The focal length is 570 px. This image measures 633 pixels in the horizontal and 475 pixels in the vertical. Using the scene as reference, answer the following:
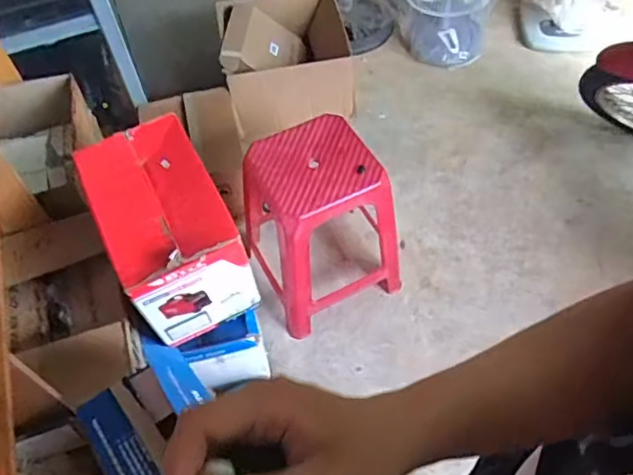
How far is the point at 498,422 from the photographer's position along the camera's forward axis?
1.089 feet

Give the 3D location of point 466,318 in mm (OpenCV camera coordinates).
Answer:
(393, 213, 1492)

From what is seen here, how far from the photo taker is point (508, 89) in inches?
76.89

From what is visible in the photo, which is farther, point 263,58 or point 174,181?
point 263,58

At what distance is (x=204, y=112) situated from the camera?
1.647 m

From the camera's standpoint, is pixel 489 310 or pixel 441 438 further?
pixel 489 310

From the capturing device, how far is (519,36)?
6.686ft

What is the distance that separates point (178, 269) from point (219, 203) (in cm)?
15.3

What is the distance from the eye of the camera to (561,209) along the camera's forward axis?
1691mm

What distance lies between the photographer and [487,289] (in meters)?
1.544

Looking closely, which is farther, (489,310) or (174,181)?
(489,310)

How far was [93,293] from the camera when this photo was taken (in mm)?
1200

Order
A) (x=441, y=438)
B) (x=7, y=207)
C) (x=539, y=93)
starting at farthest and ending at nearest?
(x=539, y=93), (x=7, y=207), (x=441, y=438)

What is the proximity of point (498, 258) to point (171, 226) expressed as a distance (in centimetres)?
96.2

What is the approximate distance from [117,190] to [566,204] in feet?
4.206

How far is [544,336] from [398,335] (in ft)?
3.736

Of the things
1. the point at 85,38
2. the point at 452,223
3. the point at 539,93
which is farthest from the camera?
the point at 539,93

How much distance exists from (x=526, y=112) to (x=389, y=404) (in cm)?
177.8

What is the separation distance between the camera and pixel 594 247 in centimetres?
161.9

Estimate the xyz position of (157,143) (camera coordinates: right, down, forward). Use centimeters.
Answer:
(-32.1, -18.9, 113.7)

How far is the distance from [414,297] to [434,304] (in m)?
0.056

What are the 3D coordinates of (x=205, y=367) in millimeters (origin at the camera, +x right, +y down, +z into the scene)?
(-247, 291, 1260)

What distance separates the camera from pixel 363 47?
6.520 feet
